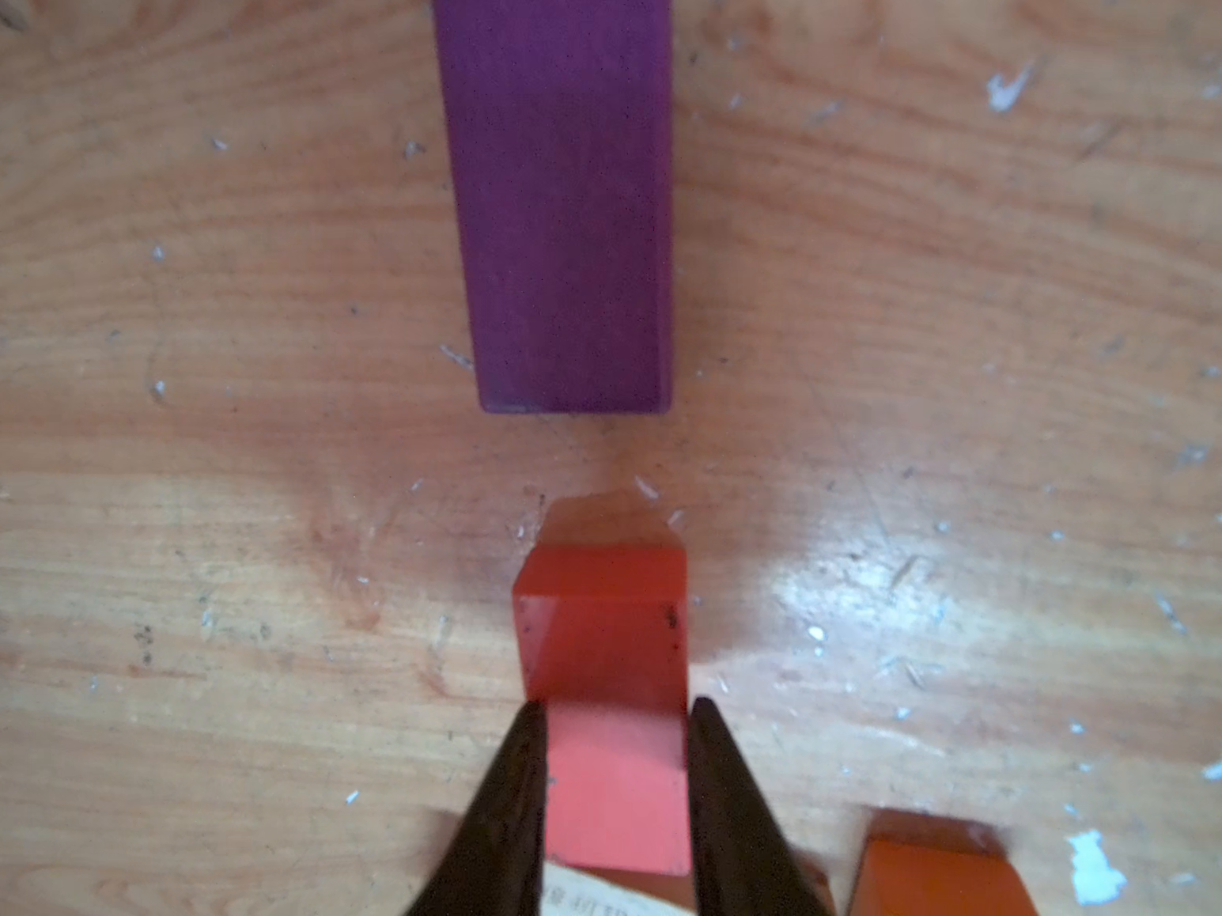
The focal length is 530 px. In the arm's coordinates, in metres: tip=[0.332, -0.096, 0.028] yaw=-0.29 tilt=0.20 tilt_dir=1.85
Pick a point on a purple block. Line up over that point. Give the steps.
Purple block: at (550, 37)
Going straight down, the gripper lands at: (615, 726)
Gap right in the picture: about -0.008 m
Gap up in the picture: about 0.099 m
Picture right, in the arm's axes = (cos(yaw), sin(yaw)) = (cos(-0.29), sin(-0.29)) = (0.958, -0.286)
Picture up, in the arm's axes = (-sin(yaw), cos(yaw)) = (0.286, 0.958)
Move = gap right * picture right + gap up * picture up = -0.008 * (0.958, -0.286) + 0.099 * (0.286, 0.958) = (0.021, 0.097) m
Goal = tip + move = (0.332, -0.096) + (0.021, 0.097) = (0.353, 0.001) m
Length of the move = sqrt(0.021^2 + 0.097^2) = 0.099 m
Lined up to begin with (within 0.02 m)? 0.099 >= 0.02, so no
